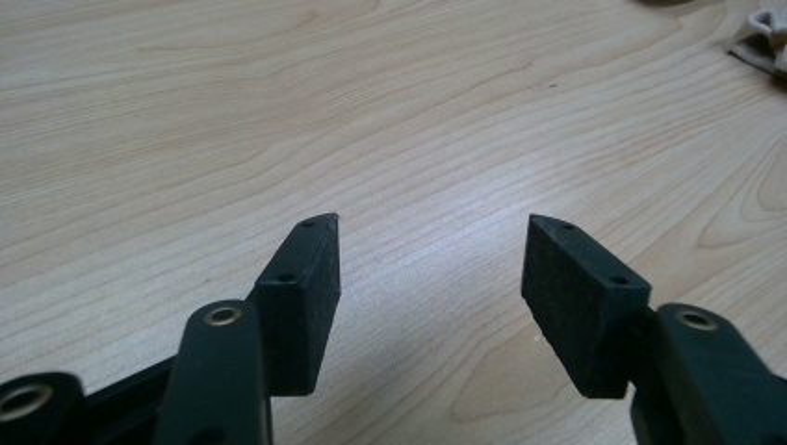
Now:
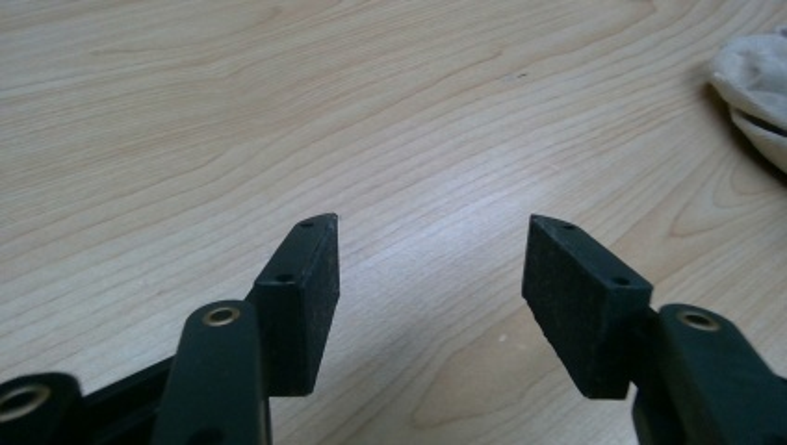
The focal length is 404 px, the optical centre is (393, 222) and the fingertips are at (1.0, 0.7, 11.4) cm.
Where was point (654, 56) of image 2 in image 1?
[681, 72]
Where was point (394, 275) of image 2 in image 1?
[431, 273]
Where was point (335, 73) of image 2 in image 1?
[371, 76]
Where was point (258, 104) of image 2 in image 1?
[298, 104]
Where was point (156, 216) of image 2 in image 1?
[202, 207]
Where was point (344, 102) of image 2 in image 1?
[380, 105]
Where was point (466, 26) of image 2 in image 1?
[498, 36]
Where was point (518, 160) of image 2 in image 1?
[550, 168]
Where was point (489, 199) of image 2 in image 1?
[521, 204]
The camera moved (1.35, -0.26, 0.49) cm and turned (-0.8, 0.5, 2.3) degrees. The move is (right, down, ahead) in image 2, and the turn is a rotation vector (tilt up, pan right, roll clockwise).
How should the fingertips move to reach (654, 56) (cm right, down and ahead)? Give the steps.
In image 1: (681, 72)
Lens distortion: small
With the camera's turn undone = (681, 72) rotated by (0.8, -0.5, -2.3) degrees = (671, 55)
Parallax in x = 671 - 654 = 17 px
Pixels from centre = 671 - 393 = 278 px
Depth = (focal length * move right - pixels from centre * move ahead) / parallax = (404 * 1.35 - 278 * 0.49) / 17 = (545.4 - 136.22) / 17 = 409.18 / 17 = 24.1 cm
Right of the camera ~ 15.7 cm
Down from the camera ~ -10.1 cm
Offset = (right, down, depth) - fingertips = (15.7, -10.1, 24.1) - (1.0, 0.7, 11.4) = (14.7, -10.8, 12.7) cm
Between the fingers? no
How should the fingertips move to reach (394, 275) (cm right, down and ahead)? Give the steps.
In image 1: (431, 273)
Lens distortion: small
With the camera's turn undone = (431, 273) rotated by (0.8, -0.5, -2.3) degrees = (429, 266)
Parallax in x = 429 - 394 = 35 px
Pixels from centre = 429 - 393 = 36 px
Depth = (focal length * move right - pixels from centre * move ahead) / parallax = (404 * 1.35 - 36 * 0.49) / 35 = (545.4 - 17.64) / 35 = 527.76 / 35 = 15.1 cm
Right of the camera = (x - centre x) * depth / focal length = (394 - 393) * 15.1 / 404 = 0.0 cm
Down from the camera = (y - centre y) * depth / focal length = (275 - 222) * 15.1 / 404 = 2.0 cm
Offset = (right, down, depth) - fingertips = (0.0, 2.0, 15.1) - (1.0, 0.7, 11.4) = (-1.0, 1.3, 3.7) cm
Between the fingers? no
